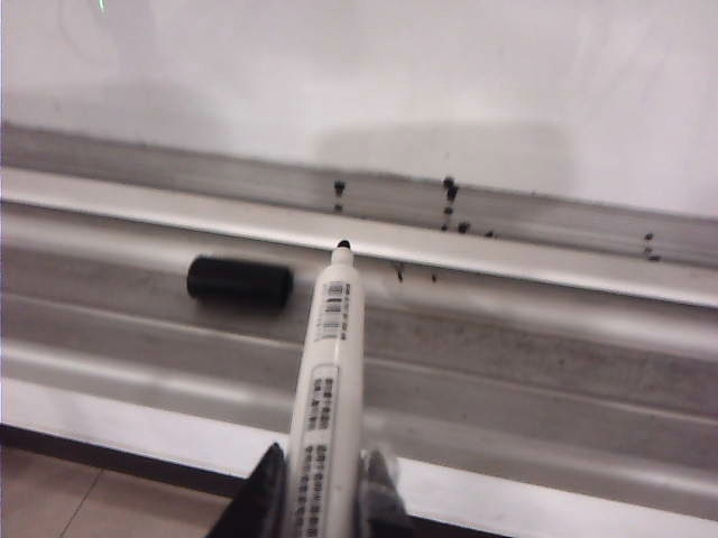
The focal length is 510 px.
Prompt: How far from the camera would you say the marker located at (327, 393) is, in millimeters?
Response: 108 millimeters

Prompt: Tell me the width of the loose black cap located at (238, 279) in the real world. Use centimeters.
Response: 1.4 centimeters

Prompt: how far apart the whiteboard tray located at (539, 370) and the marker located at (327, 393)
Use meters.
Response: 0.075 meters

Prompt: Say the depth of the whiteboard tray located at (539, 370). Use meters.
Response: 0.152 meters

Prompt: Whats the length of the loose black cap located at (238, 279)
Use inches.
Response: 1.4 inches

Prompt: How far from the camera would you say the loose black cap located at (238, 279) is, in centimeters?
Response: 17.1 centimeters

